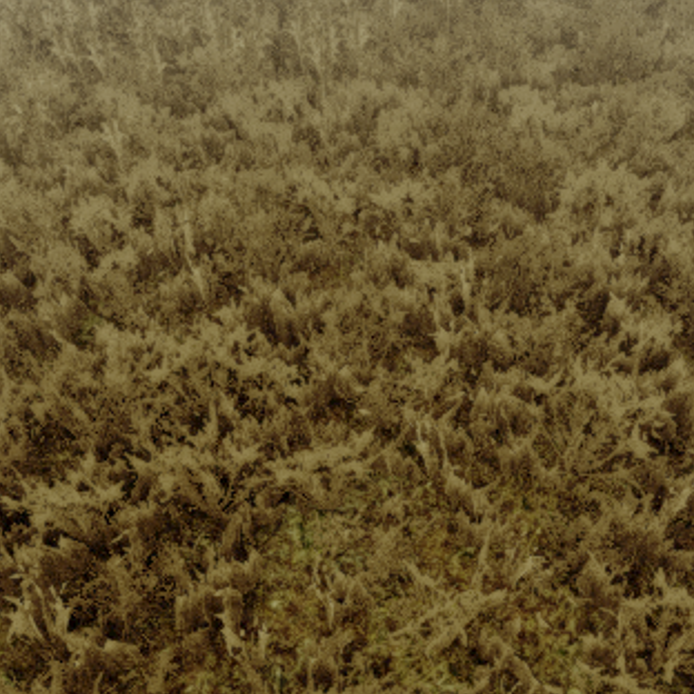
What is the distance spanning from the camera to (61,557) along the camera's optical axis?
3.69 meters

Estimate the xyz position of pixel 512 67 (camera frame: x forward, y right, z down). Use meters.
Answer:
(7.38, 1.75, -2.98)

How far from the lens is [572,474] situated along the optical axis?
4.18m

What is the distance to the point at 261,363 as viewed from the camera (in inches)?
165

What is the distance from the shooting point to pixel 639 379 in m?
4.21

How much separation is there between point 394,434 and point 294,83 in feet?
14.1

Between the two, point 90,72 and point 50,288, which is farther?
point 90,72

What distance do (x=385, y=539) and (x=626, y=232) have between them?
293 cm

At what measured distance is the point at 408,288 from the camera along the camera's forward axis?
495cm

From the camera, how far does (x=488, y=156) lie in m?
5.94

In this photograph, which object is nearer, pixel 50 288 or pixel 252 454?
pixel 252 454

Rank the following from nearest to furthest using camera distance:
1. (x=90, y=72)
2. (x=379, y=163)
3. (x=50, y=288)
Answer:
1. (x=50, y=288)
2. (x=379, y=163)
3. (x=90, y=72)

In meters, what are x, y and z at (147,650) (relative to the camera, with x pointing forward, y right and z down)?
(3.60, -0.98, 1.48)

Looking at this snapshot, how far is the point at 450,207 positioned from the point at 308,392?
202cm

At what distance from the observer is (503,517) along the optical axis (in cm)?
402

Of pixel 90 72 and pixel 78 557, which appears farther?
pixel 90 72

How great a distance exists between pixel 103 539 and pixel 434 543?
1.78m

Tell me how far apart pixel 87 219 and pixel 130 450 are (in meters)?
1.94

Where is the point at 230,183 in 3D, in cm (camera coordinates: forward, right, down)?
(531, -88, -125)

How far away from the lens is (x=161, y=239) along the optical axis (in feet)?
17.2

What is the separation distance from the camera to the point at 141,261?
548 cm

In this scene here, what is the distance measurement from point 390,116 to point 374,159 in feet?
1.33

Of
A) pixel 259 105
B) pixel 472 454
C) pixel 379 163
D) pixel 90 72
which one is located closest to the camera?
pixel 472 454
